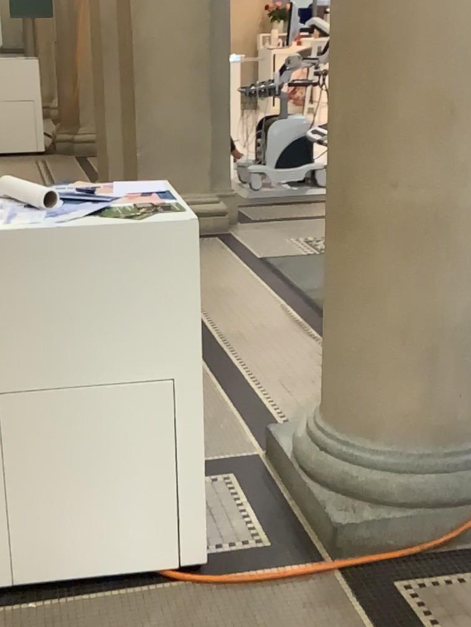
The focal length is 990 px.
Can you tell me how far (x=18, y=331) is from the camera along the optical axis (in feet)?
7.92

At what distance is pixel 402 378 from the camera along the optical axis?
2812 millimetres

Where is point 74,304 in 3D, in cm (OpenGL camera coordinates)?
(-40, 2, -243)

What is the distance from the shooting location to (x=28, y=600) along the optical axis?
2.58 metres

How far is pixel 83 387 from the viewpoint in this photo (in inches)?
98.2

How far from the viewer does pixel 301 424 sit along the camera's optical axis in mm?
3065

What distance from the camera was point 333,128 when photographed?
2.71 metres

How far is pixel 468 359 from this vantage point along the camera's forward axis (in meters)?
2.83

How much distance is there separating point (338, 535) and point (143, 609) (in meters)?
0.62

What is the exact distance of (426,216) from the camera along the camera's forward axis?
2.66 m

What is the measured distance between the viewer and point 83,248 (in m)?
2.39

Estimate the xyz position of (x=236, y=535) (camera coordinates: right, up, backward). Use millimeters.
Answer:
(2, -651, -2893)

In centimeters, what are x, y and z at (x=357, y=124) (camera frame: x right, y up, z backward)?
(32, 51, -266)
